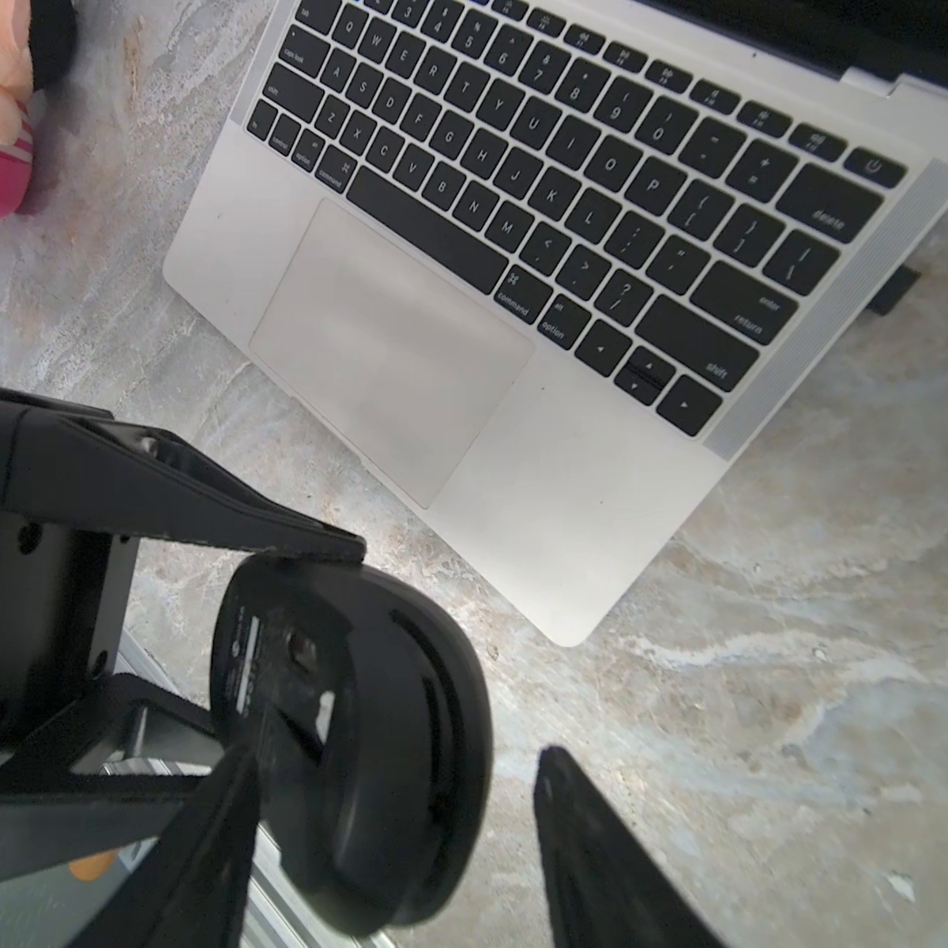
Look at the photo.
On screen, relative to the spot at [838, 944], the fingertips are higher.
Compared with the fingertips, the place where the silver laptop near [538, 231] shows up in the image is higher.
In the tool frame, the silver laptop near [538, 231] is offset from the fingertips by 5.7 cm right, 7.3 cm up and 18.9 cm forward.
